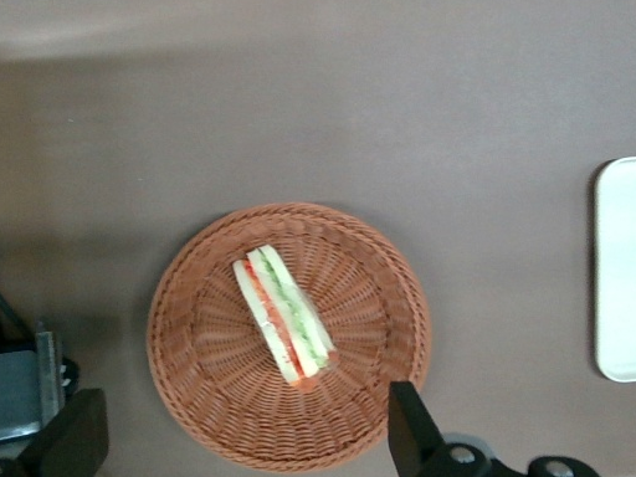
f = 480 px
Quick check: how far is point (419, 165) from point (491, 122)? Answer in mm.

92

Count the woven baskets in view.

There is one woven basket.

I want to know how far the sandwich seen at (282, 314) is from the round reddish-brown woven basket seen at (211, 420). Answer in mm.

168

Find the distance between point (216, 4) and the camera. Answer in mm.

494

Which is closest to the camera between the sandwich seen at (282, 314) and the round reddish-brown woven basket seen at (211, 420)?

sandwich

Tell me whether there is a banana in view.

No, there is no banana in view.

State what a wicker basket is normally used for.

Holding or serving items

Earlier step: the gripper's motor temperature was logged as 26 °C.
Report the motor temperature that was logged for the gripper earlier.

The logged motor temperature was 26 °C.

